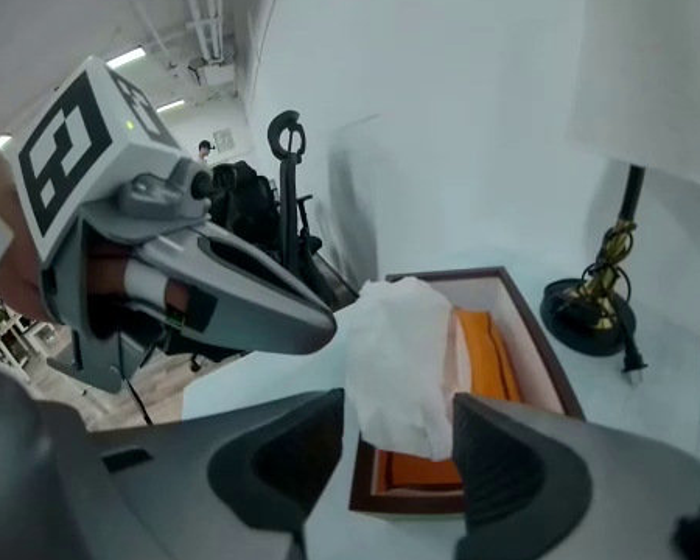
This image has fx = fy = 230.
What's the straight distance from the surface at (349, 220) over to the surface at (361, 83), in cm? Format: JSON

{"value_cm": 63.3}

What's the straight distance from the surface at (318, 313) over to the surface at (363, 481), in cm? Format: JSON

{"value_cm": 9.4}

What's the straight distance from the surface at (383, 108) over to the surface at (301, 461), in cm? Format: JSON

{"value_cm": 76.6}

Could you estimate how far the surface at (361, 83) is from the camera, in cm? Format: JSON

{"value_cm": 62.3}

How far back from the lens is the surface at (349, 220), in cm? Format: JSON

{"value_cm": 116.2}

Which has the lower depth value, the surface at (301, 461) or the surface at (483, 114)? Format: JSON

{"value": "surface at (301, 461)"}

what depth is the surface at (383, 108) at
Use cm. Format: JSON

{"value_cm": 58.3}

